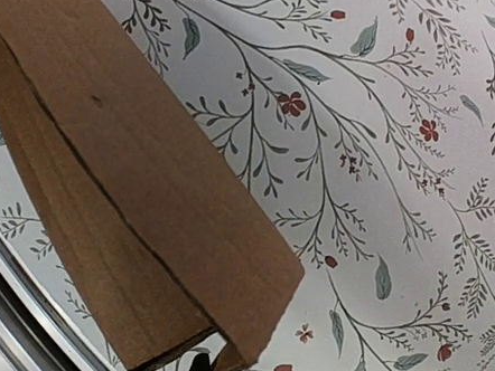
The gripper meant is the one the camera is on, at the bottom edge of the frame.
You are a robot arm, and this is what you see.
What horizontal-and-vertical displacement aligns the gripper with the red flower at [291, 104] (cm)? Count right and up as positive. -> +4.6, +3.3
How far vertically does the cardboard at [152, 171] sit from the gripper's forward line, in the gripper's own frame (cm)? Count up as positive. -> +4.8
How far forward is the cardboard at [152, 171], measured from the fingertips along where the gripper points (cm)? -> 2.2
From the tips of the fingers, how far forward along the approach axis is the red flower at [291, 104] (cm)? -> 14.5
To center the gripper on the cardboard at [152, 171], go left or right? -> left
